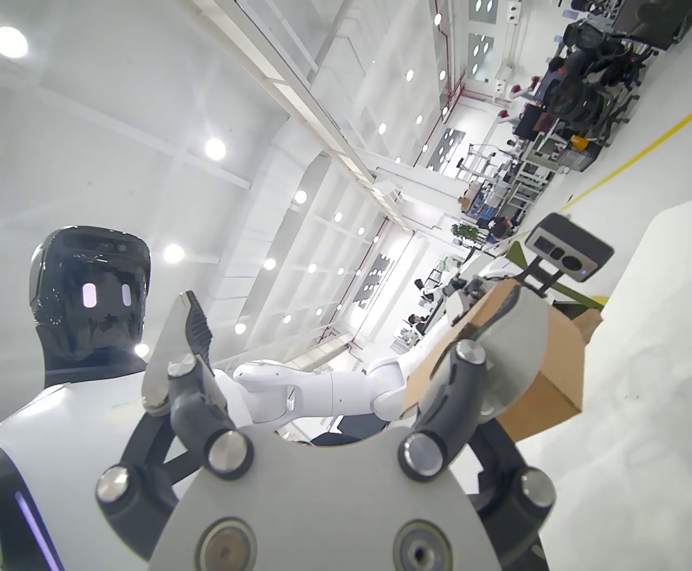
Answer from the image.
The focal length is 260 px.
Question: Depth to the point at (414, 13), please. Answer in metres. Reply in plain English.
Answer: Close to 4.66 meters.

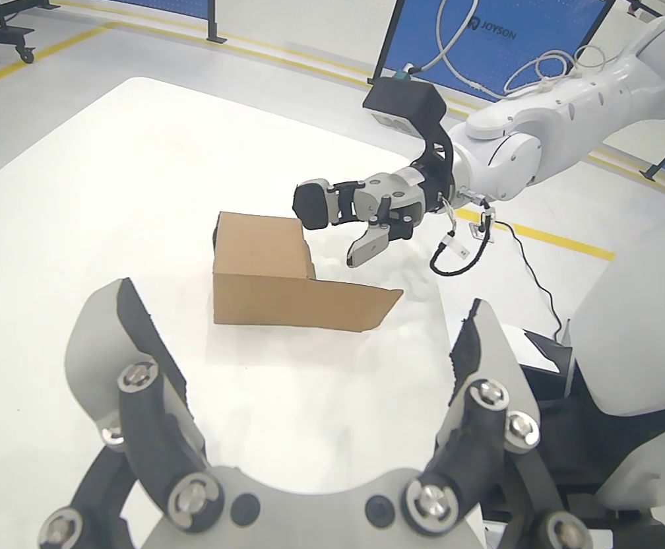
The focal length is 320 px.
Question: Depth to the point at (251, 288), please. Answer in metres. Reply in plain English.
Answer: Close to 0.28 meters.

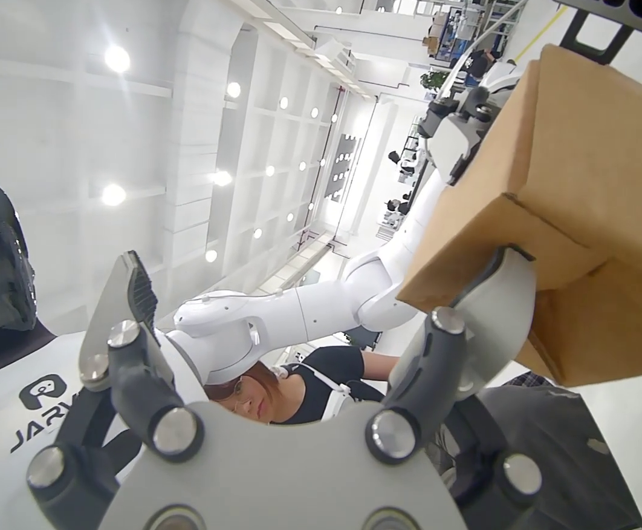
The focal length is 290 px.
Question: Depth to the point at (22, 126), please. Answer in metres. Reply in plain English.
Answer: Close to 2.46 meters.

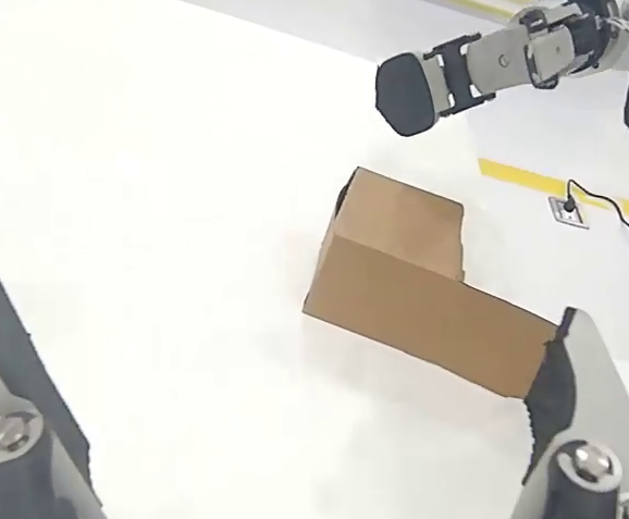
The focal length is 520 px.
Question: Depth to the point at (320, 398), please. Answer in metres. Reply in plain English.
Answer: Close to 0.33 meters.

